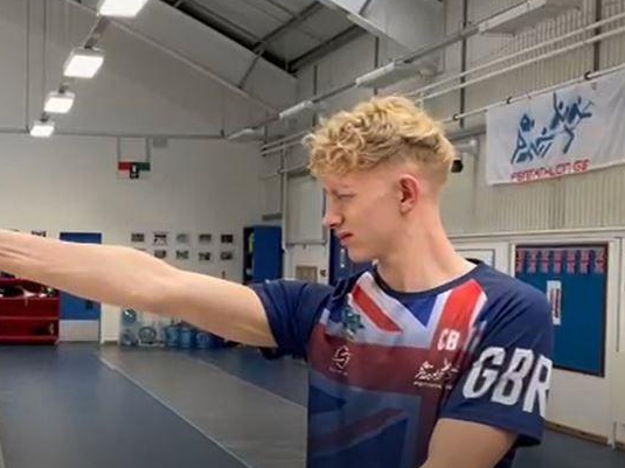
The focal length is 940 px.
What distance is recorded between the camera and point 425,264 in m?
1.66

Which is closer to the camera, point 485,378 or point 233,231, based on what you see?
point 485,378

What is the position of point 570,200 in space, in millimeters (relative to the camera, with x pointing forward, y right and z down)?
(10372, 2782, -365)

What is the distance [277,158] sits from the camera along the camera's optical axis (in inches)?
797

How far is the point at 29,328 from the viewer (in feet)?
62.3

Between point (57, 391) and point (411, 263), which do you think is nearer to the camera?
point (411, 263)

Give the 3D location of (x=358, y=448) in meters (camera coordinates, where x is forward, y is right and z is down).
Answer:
(1.65, 0.08, 0.38)

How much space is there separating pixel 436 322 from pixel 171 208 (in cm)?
1901

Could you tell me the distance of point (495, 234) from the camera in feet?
38.5

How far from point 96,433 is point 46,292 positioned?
1045cm

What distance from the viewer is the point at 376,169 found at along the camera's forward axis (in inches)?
63.4

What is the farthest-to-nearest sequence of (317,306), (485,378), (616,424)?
(616,424) → (317,306) → (485,378)

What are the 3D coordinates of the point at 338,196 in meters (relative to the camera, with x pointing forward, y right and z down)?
(1.66, 0.04, -0.07)

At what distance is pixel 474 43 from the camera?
1227 centimetres

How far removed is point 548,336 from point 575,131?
28.8 feet

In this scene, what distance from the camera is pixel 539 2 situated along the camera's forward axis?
925 centimetres

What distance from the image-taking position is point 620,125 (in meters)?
9.44

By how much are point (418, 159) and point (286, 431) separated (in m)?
8.49

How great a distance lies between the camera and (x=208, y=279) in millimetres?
1932

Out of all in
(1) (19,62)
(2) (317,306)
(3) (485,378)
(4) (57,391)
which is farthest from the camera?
(1) (19,62)

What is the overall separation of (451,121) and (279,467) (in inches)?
241

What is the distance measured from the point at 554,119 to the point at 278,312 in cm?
889

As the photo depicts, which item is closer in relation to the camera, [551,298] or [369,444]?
[369,444]
